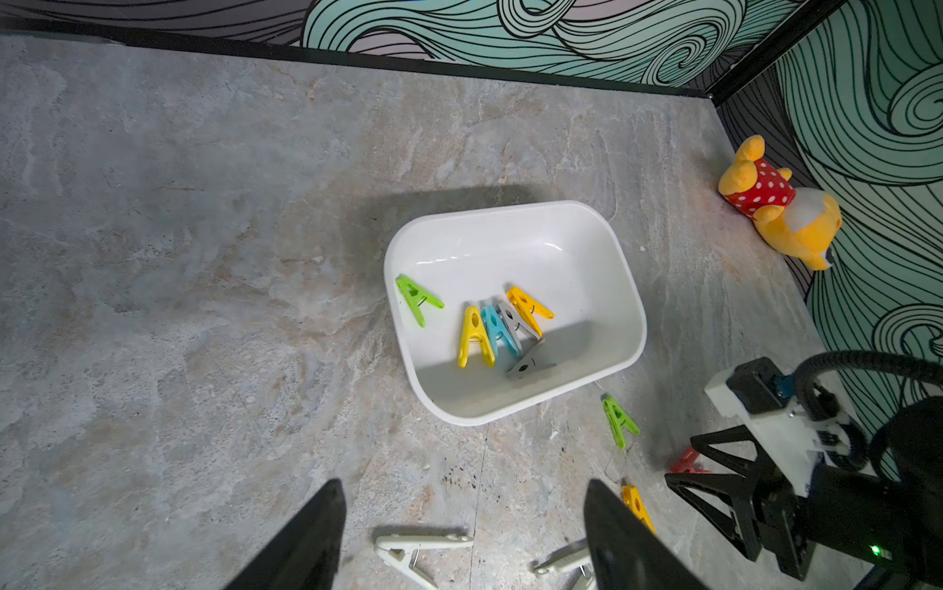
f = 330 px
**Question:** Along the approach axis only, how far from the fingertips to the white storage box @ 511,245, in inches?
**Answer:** Roughly 11.6 inches ahead of the tips.

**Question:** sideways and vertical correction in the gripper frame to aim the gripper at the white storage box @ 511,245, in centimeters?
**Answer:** Shift 5.1 centimeters to the right and 2.7 centimeters down.

